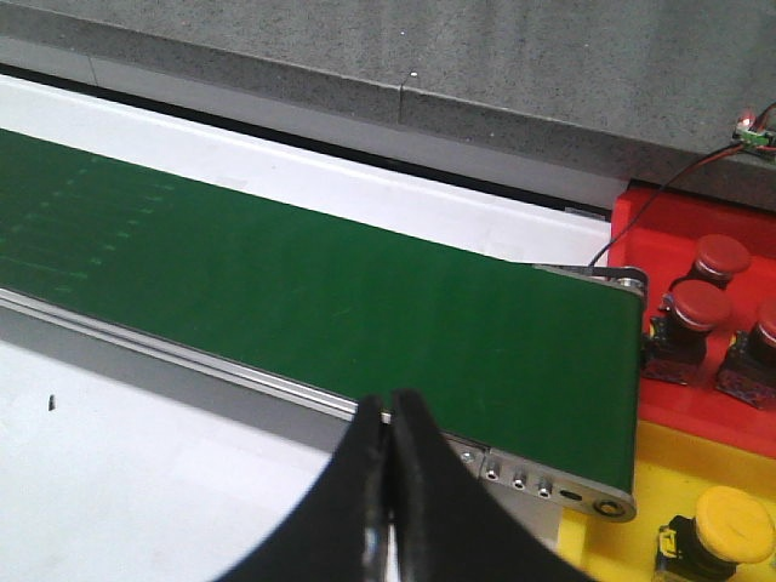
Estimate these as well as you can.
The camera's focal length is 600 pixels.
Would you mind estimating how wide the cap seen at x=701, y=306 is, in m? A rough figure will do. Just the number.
0.04
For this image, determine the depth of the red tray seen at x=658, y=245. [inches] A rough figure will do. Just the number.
22
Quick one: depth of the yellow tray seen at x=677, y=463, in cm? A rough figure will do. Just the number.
39
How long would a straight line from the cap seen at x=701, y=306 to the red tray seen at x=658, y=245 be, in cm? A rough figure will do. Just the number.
17
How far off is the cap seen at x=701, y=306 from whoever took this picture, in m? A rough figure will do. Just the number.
0.39
